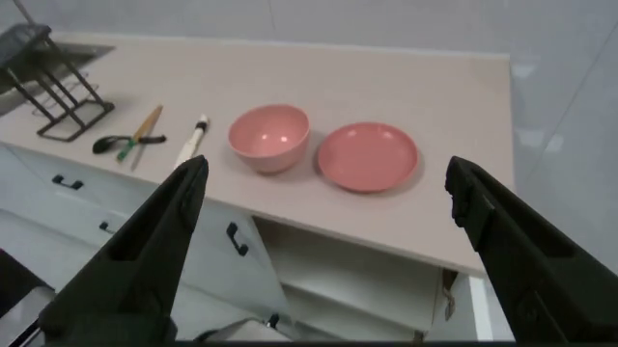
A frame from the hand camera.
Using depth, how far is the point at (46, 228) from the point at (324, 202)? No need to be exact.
Straight line: 67 inches.
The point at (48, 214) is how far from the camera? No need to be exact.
Roughly 51 inches from the viewpoint.
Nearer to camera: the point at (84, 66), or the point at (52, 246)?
The point at (84, 66), by the look of it.
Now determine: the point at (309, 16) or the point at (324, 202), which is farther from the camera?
The point at (309, 16).
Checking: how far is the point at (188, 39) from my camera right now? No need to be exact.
Roughly 42 inches.
